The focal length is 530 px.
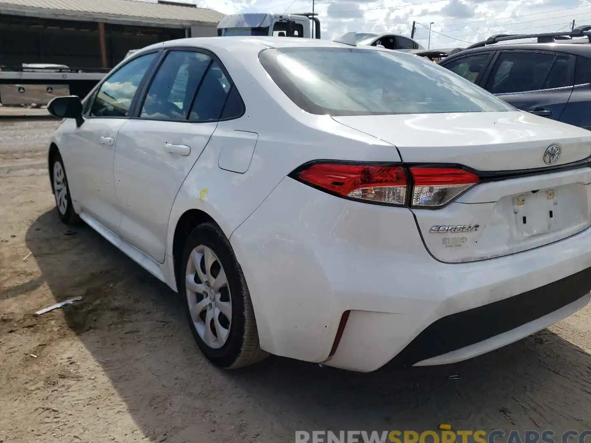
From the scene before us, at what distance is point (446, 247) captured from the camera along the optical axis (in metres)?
1.94

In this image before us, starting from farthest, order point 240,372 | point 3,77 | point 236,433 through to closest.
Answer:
point 3,77 → point 240,372 → point 236,433

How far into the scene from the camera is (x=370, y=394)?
2.48 meters

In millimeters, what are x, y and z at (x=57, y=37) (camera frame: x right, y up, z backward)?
(-14270, 11027, -32199)

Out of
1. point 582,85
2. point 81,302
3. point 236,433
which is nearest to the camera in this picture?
point 236,433

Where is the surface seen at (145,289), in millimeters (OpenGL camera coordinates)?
(-1003, -457, -3611)

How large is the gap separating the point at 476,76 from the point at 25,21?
31115 millimetres

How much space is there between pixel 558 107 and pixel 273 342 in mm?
3495

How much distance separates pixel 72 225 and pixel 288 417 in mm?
3266

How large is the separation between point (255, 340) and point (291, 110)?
40.1 inches

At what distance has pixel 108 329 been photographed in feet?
10.1

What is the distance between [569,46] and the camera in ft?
15.2

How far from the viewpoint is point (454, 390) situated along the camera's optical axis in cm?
250

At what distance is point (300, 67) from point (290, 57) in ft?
0.42

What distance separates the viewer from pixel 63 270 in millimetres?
3905

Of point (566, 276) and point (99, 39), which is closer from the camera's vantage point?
point (566, 276)

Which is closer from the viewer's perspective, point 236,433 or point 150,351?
point 236,433

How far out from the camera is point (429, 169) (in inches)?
74.4

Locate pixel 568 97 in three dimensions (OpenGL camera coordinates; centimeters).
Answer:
(227, 103, -440)

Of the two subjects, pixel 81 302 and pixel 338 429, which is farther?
pixel 81 302

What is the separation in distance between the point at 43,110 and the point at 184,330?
695 inches

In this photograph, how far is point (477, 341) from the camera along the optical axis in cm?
205

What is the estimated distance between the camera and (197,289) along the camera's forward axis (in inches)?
107
